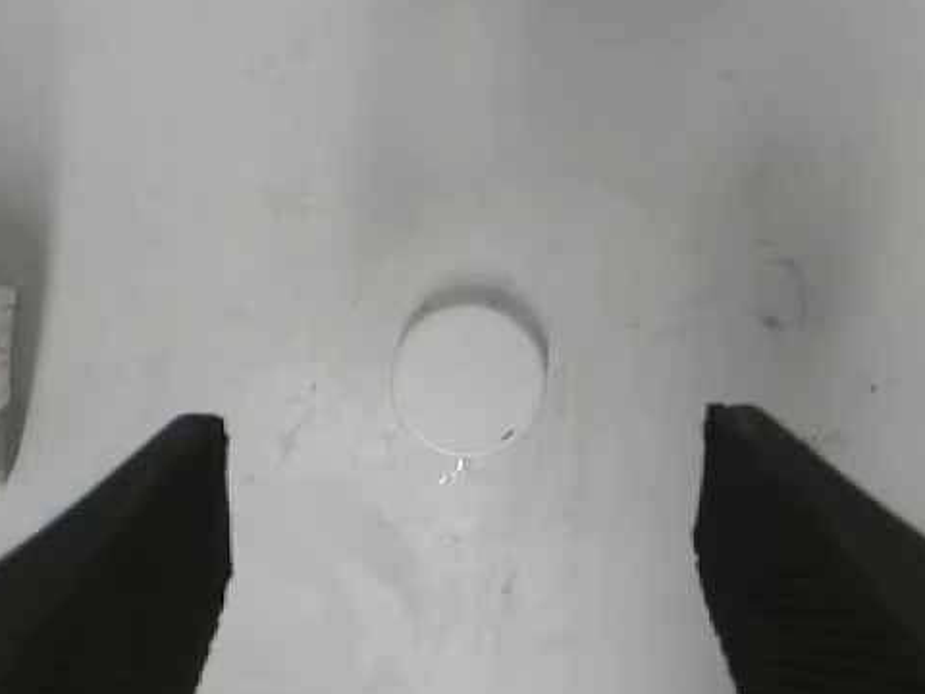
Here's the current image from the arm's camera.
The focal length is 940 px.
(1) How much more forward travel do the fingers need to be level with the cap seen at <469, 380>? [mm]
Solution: 102
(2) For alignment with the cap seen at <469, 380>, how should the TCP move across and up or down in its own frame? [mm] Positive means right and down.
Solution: [3, 46]
